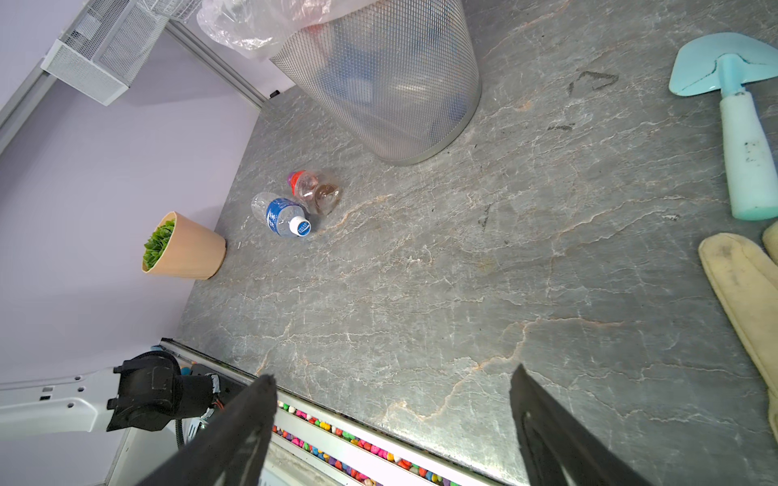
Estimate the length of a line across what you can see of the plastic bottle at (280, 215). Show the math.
Real span ~ 6.3 cm
Opposite edges: (274, 231), (288, 199)
Span in pixels = sqrt((288 - 274)**2 + (231 - 199)**2) = 35 px
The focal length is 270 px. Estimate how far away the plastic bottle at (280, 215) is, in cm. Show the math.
Distance from the camera = focal length * real span / span in pixels = 270 * 6.3 / 35 = 48.6 cm
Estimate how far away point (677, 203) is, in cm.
25.0
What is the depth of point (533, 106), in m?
0.363
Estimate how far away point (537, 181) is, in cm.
32.5
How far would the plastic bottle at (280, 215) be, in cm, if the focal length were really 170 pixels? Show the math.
Distance from the camera = focal length * real span / span in pixels = 170 * 6.3 / 35 = 30.6 cm
